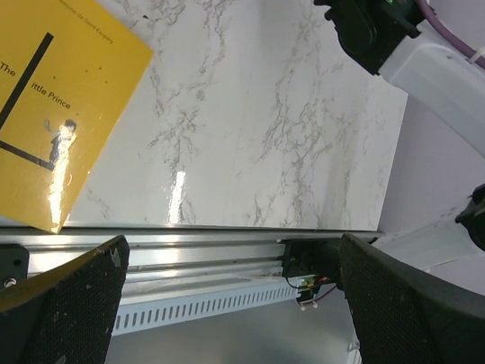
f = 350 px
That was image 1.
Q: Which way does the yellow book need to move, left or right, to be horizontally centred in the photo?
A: right
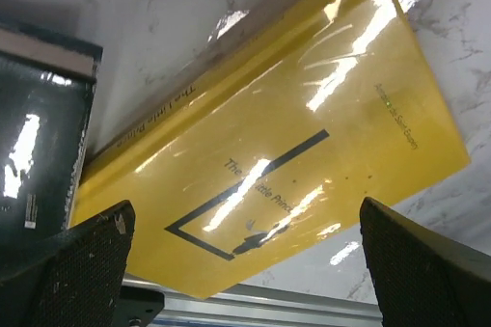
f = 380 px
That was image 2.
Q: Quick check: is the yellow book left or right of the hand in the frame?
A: right
